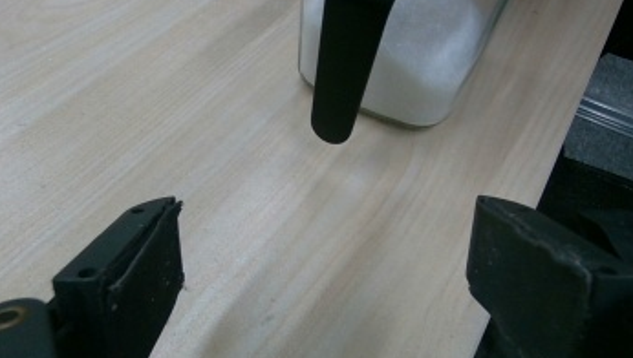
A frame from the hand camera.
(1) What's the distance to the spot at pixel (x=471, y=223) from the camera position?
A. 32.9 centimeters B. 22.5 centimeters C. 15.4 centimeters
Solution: C.
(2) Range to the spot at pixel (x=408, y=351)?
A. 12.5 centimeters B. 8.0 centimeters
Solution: A.
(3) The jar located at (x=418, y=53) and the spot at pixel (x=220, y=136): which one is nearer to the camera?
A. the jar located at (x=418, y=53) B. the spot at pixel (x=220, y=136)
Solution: A.
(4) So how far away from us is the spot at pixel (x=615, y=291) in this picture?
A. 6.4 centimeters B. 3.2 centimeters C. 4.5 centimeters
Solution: A.
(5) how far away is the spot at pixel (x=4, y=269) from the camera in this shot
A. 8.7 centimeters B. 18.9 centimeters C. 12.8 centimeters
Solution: C.
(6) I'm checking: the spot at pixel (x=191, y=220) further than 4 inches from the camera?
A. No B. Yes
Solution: B.
